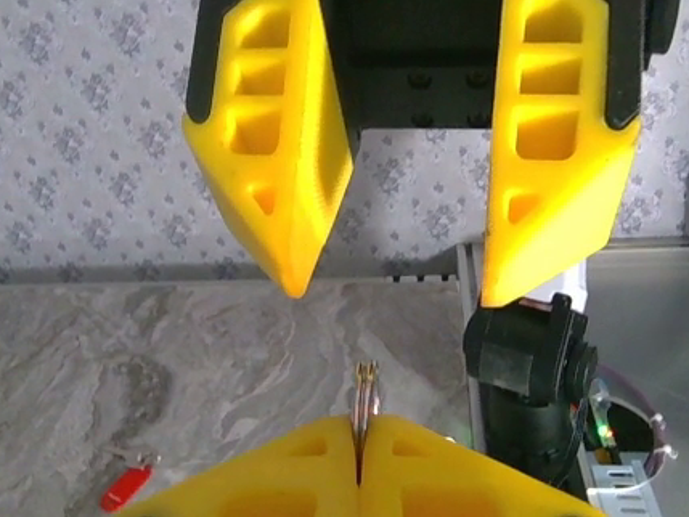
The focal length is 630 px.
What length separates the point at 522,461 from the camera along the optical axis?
493 millimetres

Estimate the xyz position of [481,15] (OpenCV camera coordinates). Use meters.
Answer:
(0.034, -0.060, 0.151)

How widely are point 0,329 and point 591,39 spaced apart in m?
0.780

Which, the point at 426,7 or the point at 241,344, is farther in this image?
the point at 241,344

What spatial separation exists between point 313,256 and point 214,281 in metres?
0.669

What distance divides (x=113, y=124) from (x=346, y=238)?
32.4 cm

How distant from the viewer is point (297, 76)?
12.4 cm

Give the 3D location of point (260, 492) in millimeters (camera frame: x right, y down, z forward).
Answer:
(-9, 26, 72)

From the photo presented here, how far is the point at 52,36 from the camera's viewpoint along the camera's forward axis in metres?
0.720

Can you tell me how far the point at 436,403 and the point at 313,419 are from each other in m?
0.110

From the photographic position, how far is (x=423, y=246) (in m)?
0.811

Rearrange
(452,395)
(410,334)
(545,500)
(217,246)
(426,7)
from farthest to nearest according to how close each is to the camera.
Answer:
1. (217,246)
2. (410,334)
3. (452,395)
4. (426,7)
5. (545,500)

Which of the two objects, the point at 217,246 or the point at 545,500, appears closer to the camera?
the point at 545,500

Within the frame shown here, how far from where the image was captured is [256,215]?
118 mm

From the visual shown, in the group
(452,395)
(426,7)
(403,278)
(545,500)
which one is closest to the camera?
(545,500)

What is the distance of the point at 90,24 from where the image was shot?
27.91 inches

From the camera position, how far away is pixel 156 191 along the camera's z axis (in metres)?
0.817

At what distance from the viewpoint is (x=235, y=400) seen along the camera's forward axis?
1.978ft

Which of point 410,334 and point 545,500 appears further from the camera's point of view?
point 410,334

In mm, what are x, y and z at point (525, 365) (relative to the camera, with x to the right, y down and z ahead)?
(122, 72, 429)

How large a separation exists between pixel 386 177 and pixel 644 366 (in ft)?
1.151

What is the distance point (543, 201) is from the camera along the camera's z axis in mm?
107
